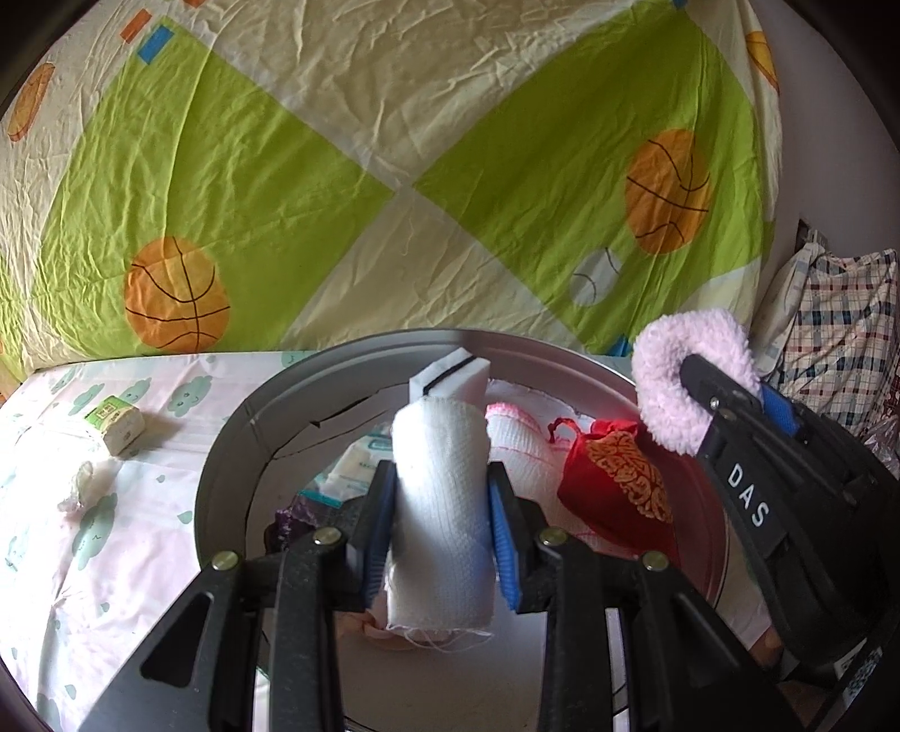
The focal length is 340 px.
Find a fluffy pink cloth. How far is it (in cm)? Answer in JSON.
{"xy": [673, 418], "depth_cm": 13.5}
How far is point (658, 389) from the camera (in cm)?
14.2
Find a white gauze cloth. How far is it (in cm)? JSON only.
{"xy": [442, 550], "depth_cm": 9.0}
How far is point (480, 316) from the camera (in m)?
0.363
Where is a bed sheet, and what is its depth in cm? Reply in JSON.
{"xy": [217, 174], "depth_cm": 21.2}
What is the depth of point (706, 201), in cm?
27.8
